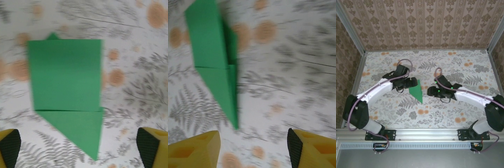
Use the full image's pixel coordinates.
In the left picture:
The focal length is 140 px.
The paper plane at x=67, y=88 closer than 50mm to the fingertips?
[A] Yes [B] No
[B]
